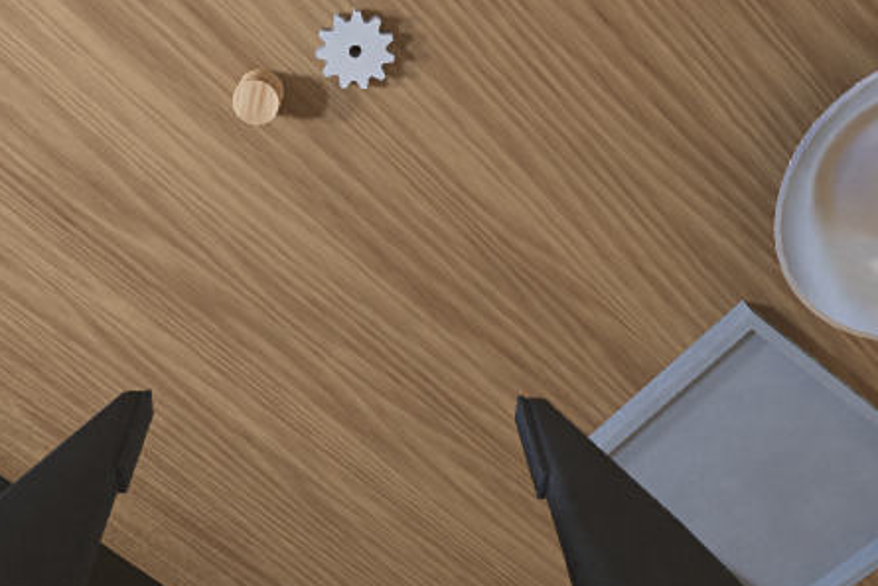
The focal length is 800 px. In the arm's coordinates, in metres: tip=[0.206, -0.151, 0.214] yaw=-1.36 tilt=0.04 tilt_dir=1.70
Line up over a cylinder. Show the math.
Cylinder: at (257, 97)
Where the gripper would land: (362, 50)
Error right in the picture ≈ -0.051 m
Error up in the picture ≈ -0.022 m
Picture right, in the arm's axes = (cos(yaw), sin(yaw)) = (cos(-1.36), sin(-1.36)) = (0.209, -0.978)
Picture up, in the arm's axes = (-sin(yaw), cos(yaw)) = (0.978, 0.209)
Move = error right · picture right + error up · picture up = -0.051 · (0.209, -0.978) + (-0.022) · (0.978, 0.209) = (-0.032, 0.045) m
Goal = tip + move = (0.206, -0.151) + (-0.032, 0.045) = (0.174, -0.106) m
Distance to move = √((-0.032)² + 0.045²) = 0.055 m
Lined up before moving (within 0.02 m)? 0.055 ≥ 0.02, so no
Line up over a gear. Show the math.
Gear: at (362, 38)
Where the gripper would land: (362, 50)
Error right in the picture ≈ -0.001 m
Error up in the picture ≈ 0.006 m
Picture right, in the arm's axes = (cos(yaw), sin(yaw)) = (cos(-1.36), sin(-1.36)) = (0.209, -0.978)
Picture up, in the arm's axes = (-sin(yaw), cos(yaw)) = (0.978, 0.209)
Move = error right · picture right + error up · picture up = -0.001 · (0.209, -0.978) + 0.006 · (0.978, 0.209) = (0.006, 0.002) m
Goal = tip + move = (0.206, -0.151) + (0.006, 0.002) = (0.212, -0.149) m
Distance to move = √(0.006² + 0.002²) = 0.006 m
Lined up before moving (within 0.02 m)? 0.006 < 0.02, so yes
